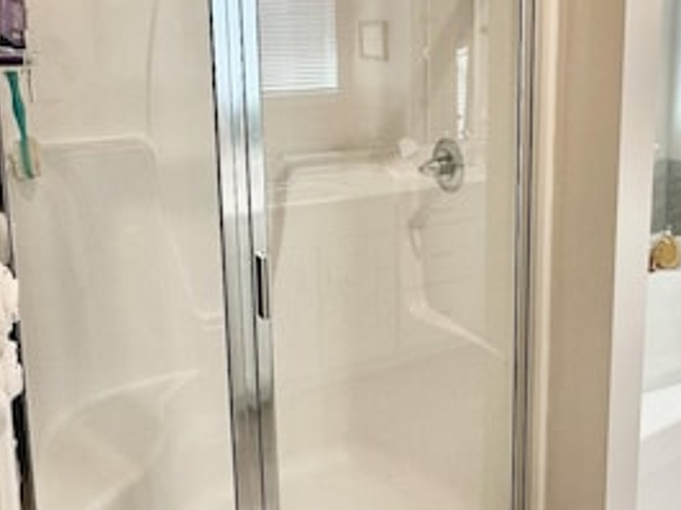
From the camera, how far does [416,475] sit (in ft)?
6.75

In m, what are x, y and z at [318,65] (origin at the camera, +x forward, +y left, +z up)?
(1.83, 0.05, 0.57)

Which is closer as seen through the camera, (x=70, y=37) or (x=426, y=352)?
(x=70, y=37)

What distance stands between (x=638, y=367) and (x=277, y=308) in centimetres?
97

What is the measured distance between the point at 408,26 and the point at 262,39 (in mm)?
600

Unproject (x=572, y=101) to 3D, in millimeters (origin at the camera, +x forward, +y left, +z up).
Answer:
(1405, -554, 367)

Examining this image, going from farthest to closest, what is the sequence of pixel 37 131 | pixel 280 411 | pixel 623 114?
pixel 280 411 → pixel 37 131 → pixel 623 114

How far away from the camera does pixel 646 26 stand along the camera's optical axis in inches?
48.9

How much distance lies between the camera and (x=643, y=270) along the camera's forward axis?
143 cm

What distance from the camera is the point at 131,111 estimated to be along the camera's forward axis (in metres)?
1.72

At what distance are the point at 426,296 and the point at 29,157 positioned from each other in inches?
45.8

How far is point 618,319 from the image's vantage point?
143 cm

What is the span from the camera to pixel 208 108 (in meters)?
1.48

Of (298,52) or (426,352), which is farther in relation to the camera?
(426,352)

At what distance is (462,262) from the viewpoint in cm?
188

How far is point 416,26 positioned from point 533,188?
25.8 inches

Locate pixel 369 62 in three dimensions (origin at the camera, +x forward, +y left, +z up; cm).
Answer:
(194, -10, 61)

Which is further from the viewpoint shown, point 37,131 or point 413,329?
point 413,329

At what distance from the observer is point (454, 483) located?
1946 mm

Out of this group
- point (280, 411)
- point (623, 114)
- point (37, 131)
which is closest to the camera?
point (623, 114)

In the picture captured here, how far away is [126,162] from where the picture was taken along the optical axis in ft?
5.81

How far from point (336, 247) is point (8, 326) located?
116 centimetres

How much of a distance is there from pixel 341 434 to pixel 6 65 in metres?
1.38
